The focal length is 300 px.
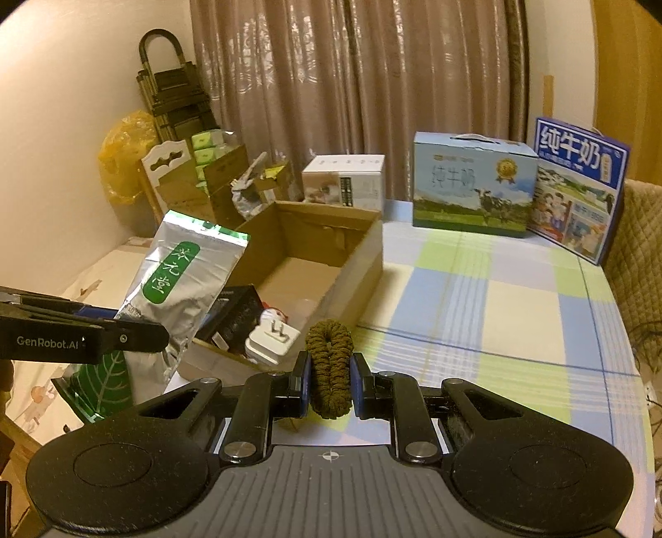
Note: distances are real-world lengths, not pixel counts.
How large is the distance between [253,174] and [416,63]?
3.143 feet

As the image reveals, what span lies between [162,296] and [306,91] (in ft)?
5.346

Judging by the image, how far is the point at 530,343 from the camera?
0.398 meters

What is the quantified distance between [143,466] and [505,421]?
8.1cm

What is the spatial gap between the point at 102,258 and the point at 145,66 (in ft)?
3.802

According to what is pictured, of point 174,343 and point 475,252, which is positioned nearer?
point 174,343

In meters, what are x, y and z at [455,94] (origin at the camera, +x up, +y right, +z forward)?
(0.921, 0.596, 1.182)

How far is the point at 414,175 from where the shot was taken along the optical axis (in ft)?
2.007

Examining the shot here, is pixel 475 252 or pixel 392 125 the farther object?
pixel 392 125

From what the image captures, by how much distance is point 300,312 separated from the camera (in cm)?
50.8

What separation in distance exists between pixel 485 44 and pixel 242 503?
1.618 meters

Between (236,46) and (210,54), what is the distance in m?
0.252

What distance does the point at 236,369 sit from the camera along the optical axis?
11.26 inches

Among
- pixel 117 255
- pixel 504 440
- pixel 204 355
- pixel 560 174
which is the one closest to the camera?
pixel 504 440

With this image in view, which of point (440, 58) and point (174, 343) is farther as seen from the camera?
point (440, 58)

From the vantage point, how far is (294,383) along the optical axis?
0.099m

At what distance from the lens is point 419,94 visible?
127.1 cm

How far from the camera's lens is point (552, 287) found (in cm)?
48.2

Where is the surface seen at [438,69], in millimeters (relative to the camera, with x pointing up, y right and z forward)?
(1052, 521, 1157)

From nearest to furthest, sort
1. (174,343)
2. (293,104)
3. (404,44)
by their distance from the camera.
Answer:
(174,343) → (404,44) → (293,104)

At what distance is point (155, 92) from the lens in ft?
4.334

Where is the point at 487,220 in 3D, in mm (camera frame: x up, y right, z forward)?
(148, 350, 618)

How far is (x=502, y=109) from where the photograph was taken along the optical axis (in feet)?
3.568
